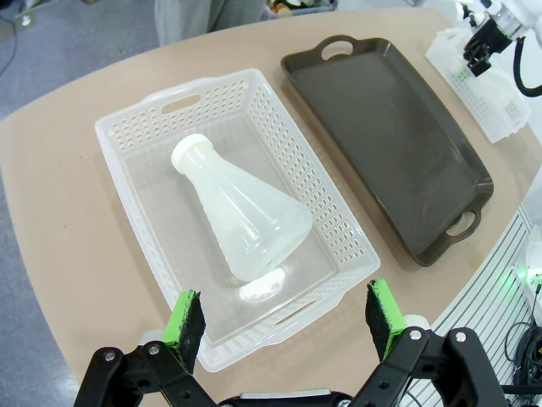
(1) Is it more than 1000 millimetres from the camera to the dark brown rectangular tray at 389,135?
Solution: No.
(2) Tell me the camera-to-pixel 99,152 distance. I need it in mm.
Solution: 362 millimetres.
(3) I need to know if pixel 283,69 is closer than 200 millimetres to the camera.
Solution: No.
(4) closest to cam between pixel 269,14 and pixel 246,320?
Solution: Pixel 246,320.
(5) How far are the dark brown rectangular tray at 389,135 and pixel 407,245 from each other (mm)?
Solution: 194 millimetres.
